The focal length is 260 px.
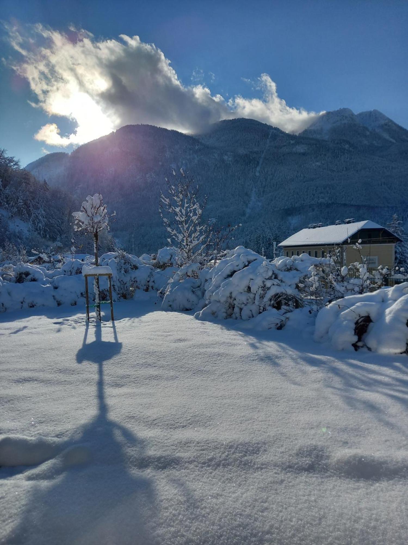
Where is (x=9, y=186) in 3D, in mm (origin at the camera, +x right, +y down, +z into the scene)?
(-27877, -12309, 37344)

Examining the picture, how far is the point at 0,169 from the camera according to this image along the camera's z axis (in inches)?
1433

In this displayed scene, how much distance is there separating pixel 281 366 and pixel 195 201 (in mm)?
9687

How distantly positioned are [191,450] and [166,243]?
256ft

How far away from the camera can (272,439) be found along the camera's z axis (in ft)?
5.58

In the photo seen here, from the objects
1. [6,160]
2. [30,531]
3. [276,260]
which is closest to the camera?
[30,531]

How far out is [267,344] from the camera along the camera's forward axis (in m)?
3.93

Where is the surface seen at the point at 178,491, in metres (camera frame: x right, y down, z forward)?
(-0.13, 1.10, 1.31)

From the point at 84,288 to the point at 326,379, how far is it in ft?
27.0

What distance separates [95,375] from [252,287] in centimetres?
367

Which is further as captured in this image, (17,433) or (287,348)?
(287,348)

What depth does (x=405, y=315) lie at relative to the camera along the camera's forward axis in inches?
130

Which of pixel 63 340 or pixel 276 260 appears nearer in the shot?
pixel 63 340

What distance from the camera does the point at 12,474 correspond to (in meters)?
1.46

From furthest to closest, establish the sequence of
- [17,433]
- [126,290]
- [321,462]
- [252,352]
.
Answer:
1. [126,290]
2. [252,352]
3. [17,433]
4. [321,462]

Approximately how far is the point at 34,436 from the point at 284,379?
218 centimetres

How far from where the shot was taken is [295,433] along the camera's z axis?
176cm

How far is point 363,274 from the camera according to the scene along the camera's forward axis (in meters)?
5.23

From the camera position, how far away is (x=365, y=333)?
3.67 m

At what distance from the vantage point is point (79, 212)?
263 inches

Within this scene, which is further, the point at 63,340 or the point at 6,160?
the point at 6,160

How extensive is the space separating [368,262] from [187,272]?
17.1ft

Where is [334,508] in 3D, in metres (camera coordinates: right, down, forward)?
(0.62, 1.11, 1.22)
